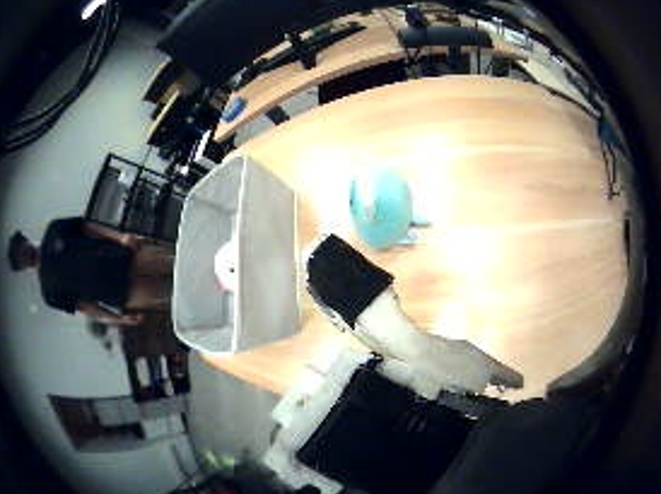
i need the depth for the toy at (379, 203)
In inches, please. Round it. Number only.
8

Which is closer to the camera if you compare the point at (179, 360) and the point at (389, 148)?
point at (389, 148)

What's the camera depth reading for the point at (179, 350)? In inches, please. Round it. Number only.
61

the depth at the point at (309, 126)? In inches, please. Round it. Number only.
18

